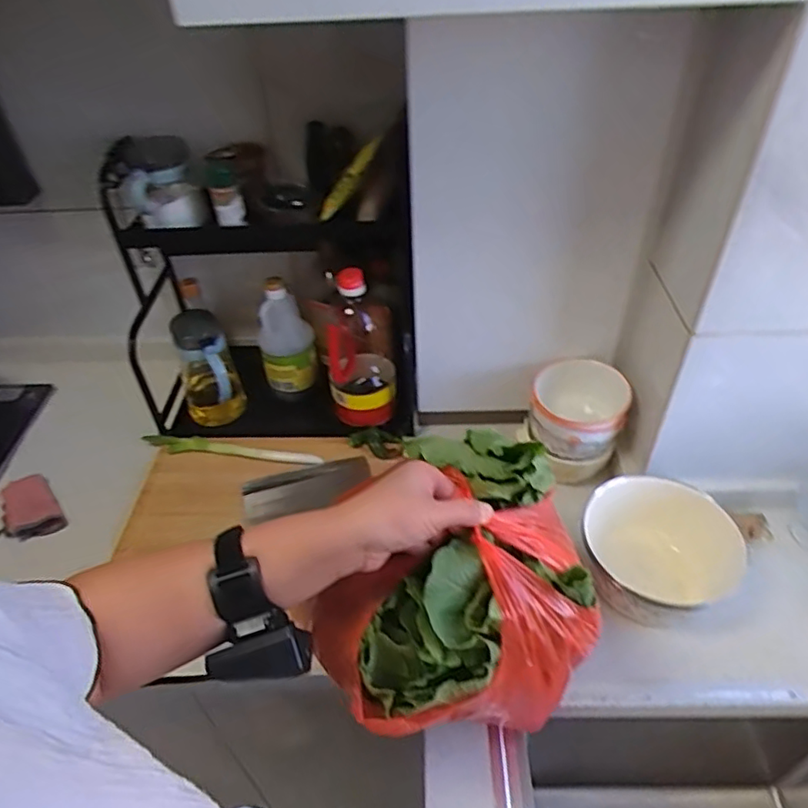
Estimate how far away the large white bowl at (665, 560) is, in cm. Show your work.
Edge pixels: (584, 546), (747, 546)
Real size ~ 19.7 cm
Size in the image = 747 - 584 = 163 px
Focal length ~ 610 px
Depth = focal length * real size / size in the image = 610 * 19.7 / 163 = 73.7 cm
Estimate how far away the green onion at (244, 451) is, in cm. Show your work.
Edge pixels: (146, 441), (322, 458)
Real size ~ 27.0 cm
Size in the image = sqrt((322 - 146)**2 + (458 - 441)**2) = 177 px
Depth = focal length * real size / size in the image = 610 * 27.0 / 177 = 93.1 cm
